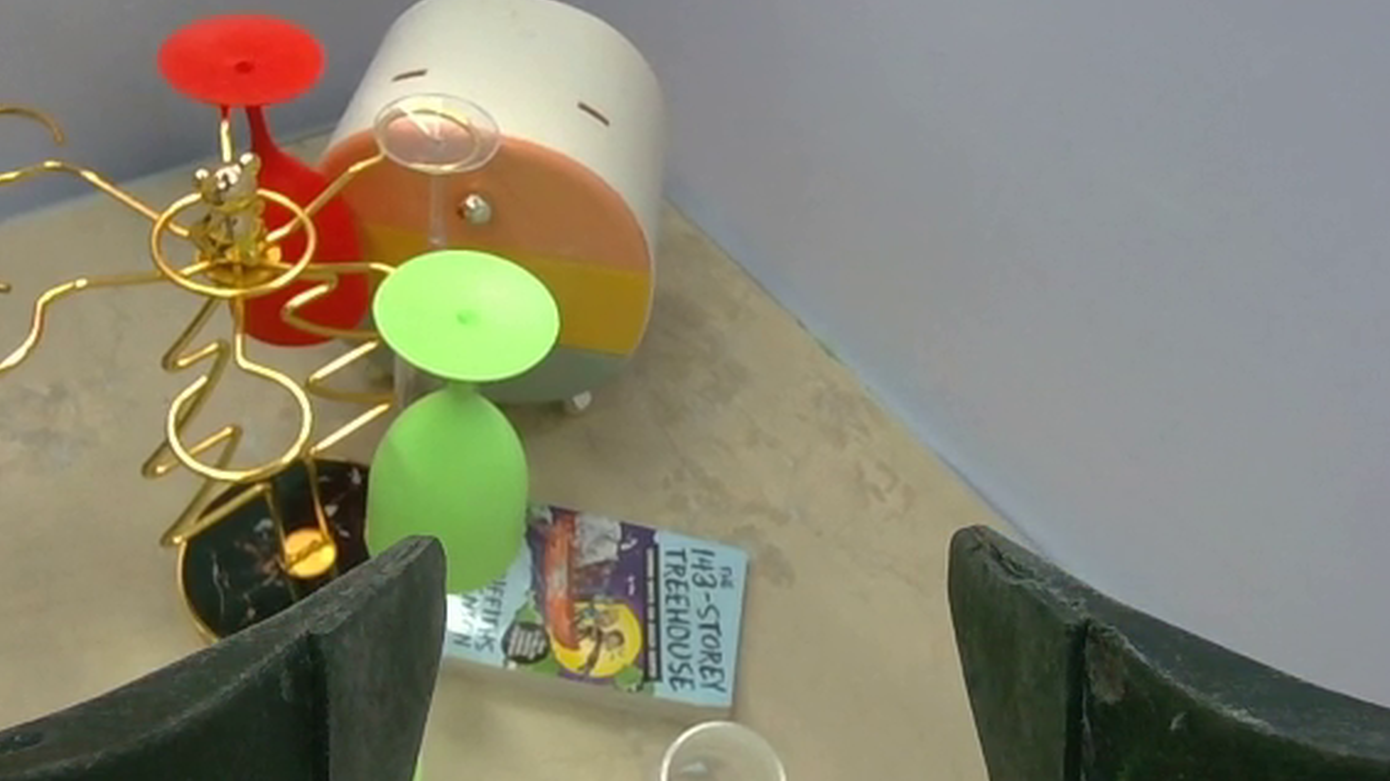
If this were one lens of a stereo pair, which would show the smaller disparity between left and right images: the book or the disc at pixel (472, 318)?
The book.
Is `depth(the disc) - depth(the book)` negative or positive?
Negative.
